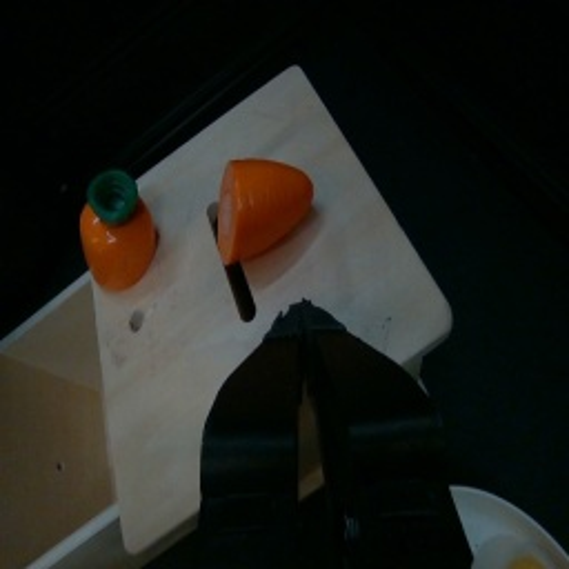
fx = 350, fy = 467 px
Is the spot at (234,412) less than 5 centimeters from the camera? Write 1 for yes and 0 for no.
0

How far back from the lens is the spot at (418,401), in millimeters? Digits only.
78

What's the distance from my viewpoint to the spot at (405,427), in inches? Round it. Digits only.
3

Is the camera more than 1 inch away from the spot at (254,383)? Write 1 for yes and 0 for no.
1

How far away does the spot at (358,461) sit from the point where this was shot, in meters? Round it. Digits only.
0.07

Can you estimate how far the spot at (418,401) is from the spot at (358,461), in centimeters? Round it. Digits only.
2

